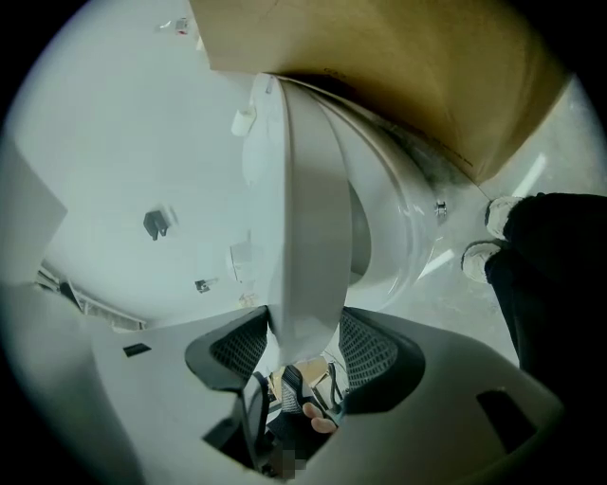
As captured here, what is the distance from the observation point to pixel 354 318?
0.270 ft

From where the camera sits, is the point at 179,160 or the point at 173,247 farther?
the point at 173,247

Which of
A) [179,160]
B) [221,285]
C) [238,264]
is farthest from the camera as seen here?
[221,285]

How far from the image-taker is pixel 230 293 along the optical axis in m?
2.256

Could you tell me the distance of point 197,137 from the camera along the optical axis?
1.642 feet

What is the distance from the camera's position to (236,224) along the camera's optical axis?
1.104 meters

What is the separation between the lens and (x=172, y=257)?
99.1cm

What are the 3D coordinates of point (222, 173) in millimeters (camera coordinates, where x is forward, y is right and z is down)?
(721, -467, -376)

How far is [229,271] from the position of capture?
1.080 m

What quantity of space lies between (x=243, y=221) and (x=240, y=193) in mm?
278

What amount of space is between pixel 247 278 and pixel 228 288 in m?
1.119

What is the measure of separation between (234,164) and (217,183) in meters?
0.157

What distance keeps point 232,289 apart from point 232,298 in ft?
1.787

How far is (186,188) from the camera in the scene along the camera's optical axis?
663mm

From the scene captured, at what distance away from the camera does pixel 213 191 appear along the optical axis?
2.569 ft

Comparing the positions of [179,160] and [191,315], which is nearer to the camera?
[179,160]

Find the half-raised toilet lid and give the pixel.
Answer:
(308, 188)

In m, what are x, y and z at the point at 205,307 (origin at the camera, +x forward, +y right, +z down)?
(2.228, -1.836, 1.287)
